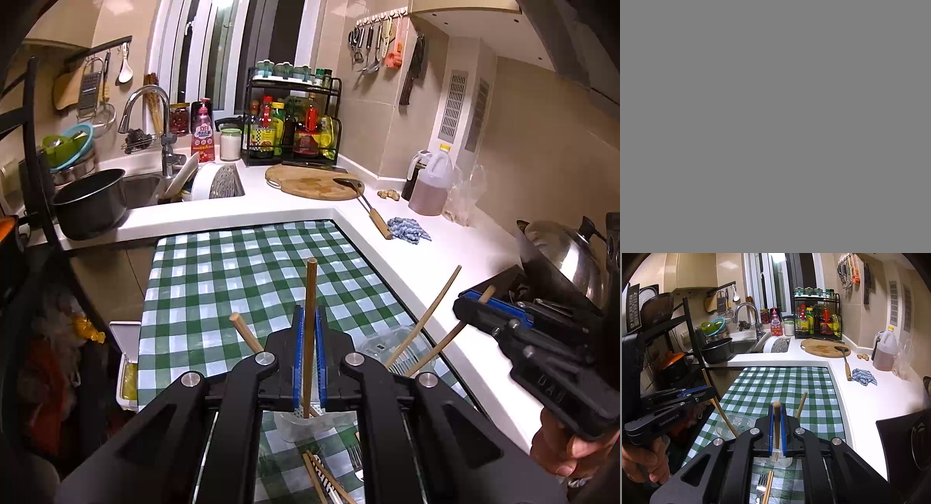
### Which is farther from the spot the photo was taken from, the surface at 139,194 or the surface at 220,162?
surface at 220,162

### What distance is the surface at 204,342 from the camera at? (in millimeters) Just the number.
330

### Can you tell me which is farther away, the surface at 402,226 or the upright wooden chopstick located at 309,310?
surface at 402,226

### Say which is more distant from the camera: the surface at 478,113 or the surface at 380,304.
surface at 478,113

